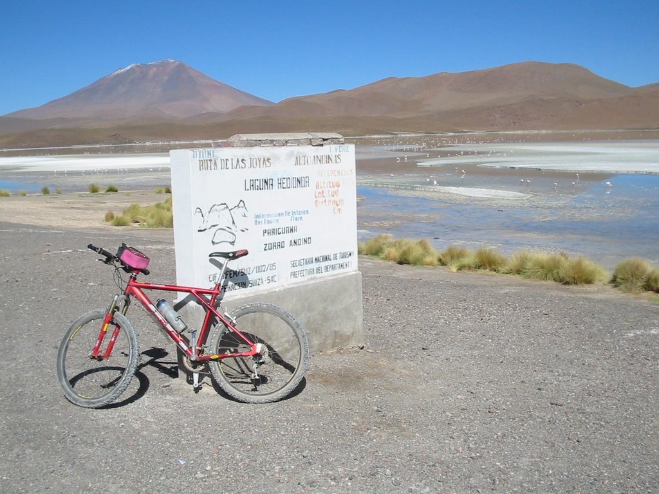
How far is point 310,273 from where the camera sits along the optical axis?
6.36m

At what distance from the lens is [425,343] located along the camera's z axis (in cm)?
695

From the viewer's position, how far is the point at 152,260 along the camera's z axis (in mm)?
11711

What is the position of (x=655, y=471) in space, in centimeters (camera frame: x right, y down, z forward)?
(190, 131, 432)

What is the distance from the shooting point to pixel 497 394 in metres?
5.55

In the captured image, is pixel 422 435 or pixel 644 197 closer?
pixel 422 435

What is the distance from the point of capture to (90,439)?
4594 millimetres

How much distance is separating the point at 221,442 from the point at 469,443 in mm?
1547

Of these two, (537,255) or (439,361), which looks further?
(537,255)

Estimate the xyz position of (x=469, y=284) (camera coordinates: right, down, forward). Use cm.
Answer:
(203, 55, 1074)

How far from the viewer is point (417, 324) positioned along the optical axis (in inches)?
302

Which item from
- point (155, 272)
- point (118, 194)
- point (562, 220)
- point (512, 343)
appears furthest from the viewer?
point (118, 194)

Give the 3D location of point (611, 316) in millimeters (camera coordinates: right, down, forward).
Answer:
(3102, 767, 8133)

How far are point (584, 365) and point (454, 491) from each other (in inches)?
110

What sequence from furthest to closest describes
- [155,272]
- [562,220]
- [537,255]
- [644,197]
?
[644,197]
[562,220]
[537,255]
[155,272]

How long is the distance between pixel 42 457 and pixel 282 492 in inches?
58.4

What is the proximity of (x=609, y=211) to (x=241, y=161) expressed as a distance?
17911mm

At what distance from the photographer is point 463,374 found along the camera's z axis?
6043mm

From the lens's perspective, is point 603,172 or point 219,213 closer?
point 219,213

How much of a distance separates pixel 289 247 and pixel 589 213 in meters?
16.9

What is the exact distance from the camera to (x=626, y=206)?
2228 cm

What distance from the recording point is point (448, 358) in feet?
21.3

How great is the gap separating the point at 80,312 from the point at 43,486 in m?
3.89
